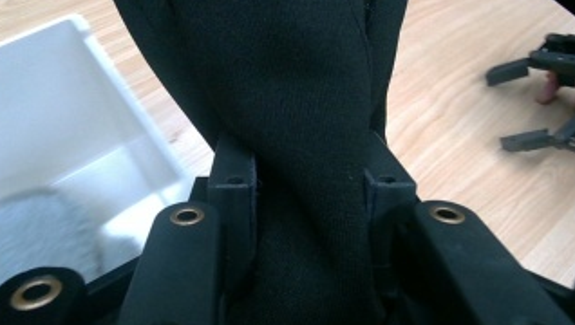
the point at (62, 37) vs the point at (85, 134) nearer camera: the point at (62, 37)
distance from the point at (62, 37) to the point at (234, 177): 184 millimeters
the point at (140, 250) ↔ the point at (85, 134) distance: 98 millimeters
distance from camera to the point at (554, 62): 394 millimeters
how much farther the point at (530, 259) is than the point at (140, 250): 60 millimeters
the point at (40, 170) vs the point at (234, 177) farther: the point at (40, 170)
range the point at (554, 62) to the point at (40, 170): 473 millimeters
